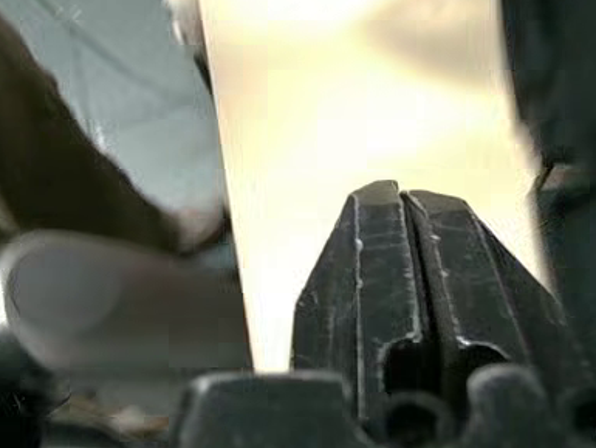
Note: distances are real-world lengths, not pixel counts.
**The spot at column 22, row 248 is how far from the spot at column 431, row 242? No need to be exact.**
0.38 m

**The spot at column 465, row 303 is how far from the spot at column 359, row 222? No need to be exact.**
0.02 m

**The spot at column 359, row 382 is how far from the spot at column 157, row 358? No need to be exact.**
0.42 m

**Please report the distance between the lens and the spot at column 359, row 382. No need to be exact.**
0.07 m

